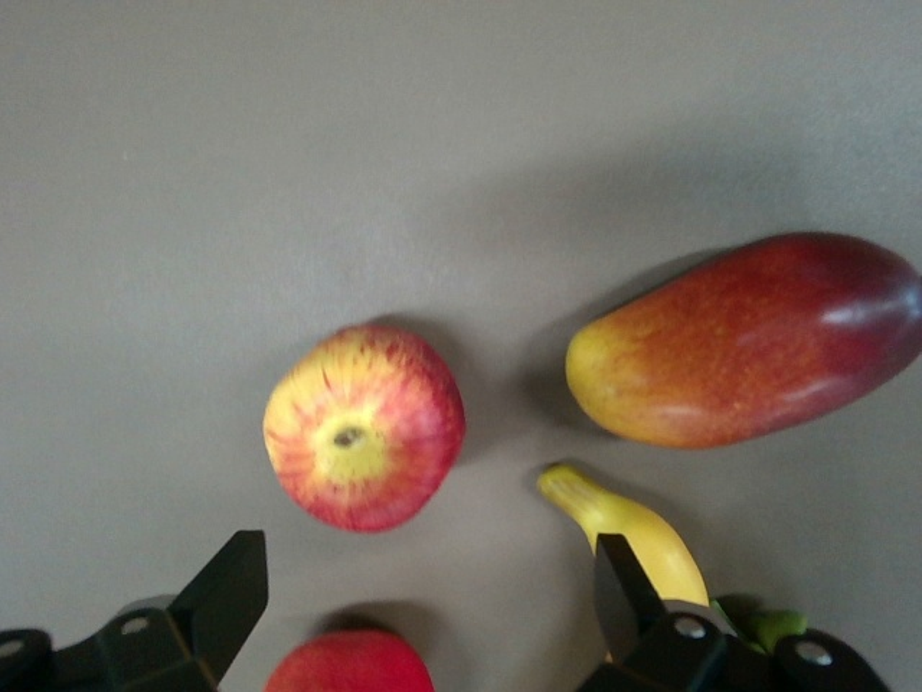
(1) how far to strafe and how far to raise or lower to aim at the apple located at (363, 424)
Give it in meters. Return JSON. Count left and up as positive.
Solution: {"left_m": 0.024, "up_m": 0.036}
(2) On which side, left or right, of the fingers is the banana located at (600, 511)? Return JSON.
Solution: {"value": "right"}
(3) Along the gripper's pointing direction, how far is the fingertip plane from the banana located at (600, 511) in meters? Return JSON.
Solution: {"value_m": 0.065}
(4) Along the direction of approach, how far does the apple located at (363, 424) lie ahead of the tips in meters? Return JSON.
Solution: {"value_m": 0.027}
